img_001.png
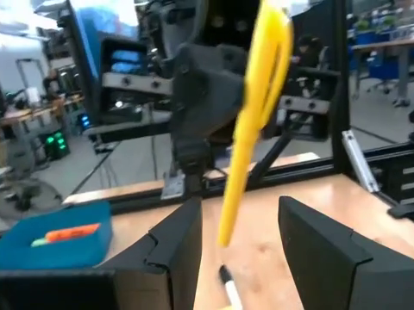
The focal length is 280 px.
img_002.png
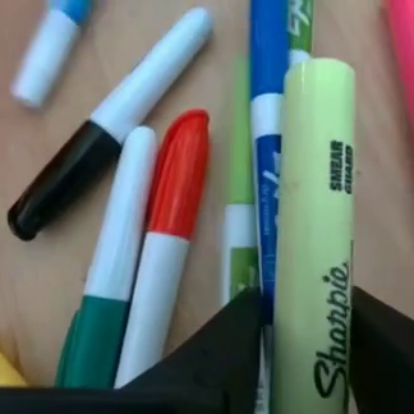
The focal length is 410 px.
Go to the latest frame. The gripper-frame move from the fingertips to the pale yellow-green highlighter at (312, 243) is 0.1 cm to the right, 2.4 cm up and 1.7 cm back.
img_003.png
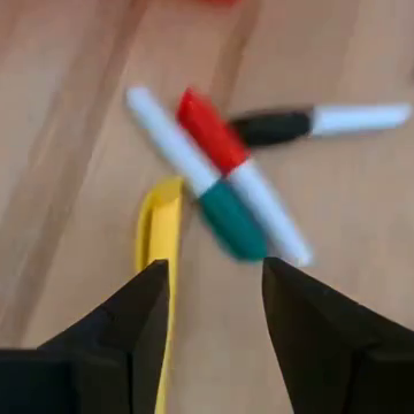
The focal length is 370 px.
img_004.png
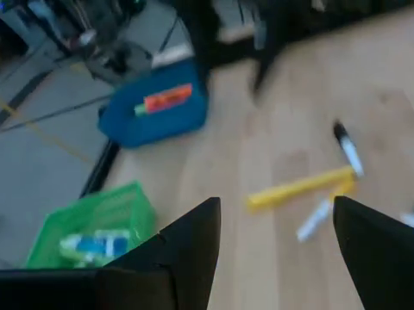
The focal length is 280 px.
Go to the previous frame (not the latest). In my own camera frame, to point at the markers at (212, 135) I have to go up.
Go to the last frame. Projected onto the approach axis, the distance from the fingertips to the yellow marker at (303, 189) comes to 20.1 cm.
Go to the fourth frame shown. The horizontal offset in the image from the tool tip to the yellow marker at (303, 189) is 5.3 cm to the right.
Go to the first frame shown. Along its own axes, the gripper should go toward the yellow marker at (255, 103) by 1.1 cm to the right and 3.4 cm up.
